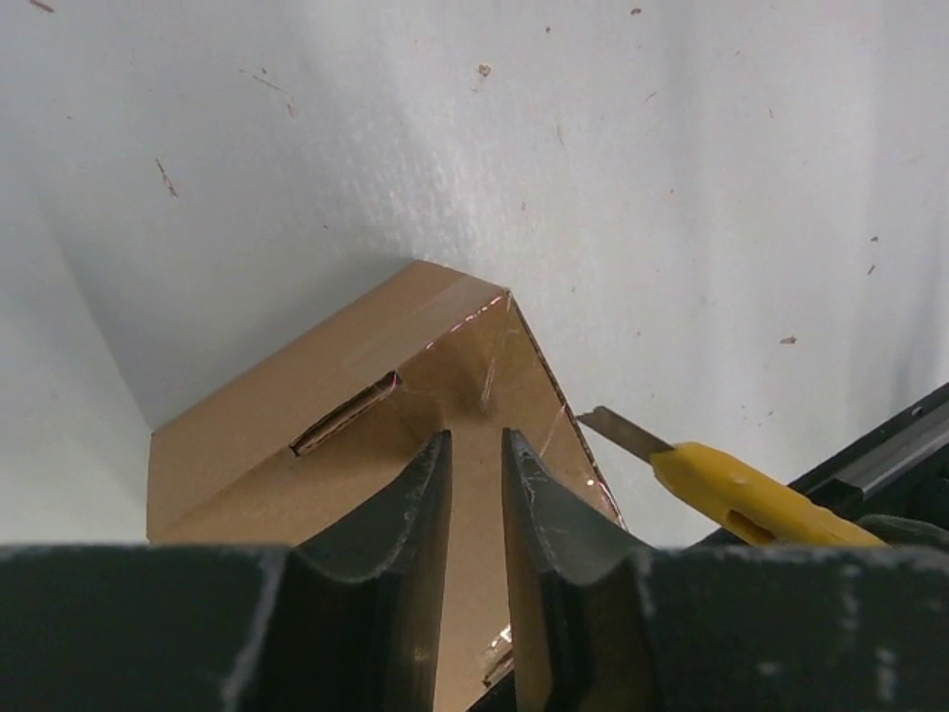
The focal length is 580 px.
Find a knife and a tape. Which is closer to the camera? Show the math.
Knife: pixel (737, 494), depth ≈ 10.7 cm
Tape: pixel (490, 349), depth ≈ 14.9 cm
Comparison: 10.7 < 14.9
Closer: knife
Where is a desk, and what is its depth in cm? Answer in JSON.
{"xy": [668, 178], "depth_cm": 24.0}
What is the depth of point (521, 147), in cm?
20.6
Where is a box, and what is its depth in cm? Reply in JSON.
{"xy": [341, 401], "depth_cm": 13.7}
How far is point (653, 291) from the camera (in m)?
0.25
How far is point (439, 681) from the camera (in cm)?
17.3
